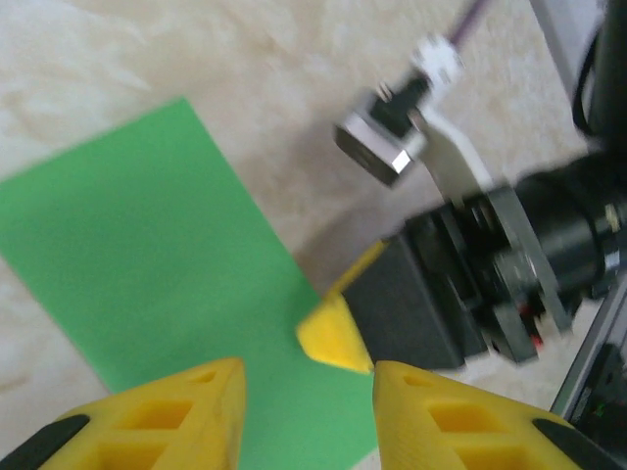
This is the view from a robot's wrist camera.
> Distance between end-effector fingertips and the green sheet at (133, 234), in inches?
approx 5 in
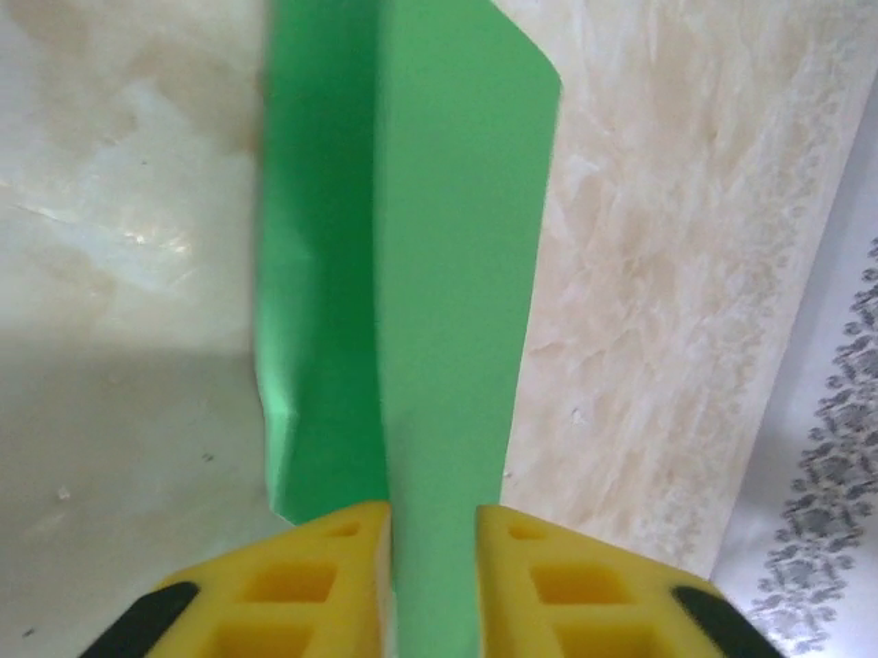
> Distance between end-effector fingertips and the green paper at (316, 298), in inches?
approx 2 in
